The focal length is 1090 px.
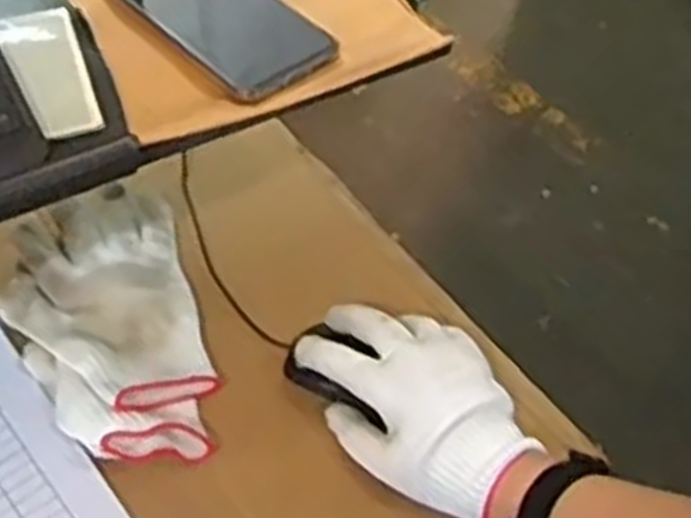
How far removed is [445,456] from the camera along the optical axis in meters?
0.658

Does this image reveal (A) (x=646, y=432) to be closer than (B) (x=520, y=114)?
Yes

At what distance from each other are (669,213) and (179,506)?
1134 mm

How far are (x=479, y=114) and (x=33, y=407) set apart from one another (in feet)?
3.772

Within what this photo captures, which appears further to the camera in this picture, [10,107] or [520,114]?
[520,114]

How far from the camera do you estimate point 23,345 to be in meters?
0.731

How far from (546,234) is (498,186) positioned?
107 millimetres

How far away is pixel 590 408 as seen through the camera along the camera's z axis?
150.7 cm

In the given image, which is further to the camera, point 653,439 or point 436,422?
point 653,439

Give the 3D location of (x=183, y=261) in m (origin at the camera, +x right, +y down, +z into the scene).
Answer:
(-0.117, 0.002, 0.780)

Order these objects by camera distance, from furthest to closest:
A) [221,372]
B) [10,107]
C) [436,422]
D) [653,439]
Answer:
[653,439]
[221,372]
[436,422]
[10,107]

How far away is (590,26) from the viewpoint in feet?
6.272

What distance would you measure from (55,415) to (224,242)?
0.586ft

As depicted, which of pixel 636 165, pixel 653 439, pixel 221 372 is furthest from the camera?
pixel 636 165

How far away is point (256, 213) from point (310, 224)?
0.041 meters

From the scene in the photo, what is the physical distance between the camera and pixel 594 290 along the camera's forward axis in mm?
1568

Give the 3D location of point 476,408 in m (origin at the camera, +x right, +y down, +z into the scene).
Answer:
(0.079, 0.091, 0.668)

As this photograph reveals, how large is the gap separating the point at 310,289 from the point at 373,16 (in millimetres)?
199

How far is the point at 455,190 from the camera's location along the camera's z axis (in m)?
1.647

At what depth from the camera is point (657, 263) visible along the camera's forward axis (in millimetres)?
1588

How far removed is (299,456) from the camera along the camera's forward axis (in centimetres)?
69.9

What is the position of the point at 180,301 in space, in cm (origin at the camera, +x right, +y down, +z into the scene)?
(-11.4, 3.0, 75.3)

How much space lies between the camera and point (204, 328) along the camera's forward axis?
74.9 cm
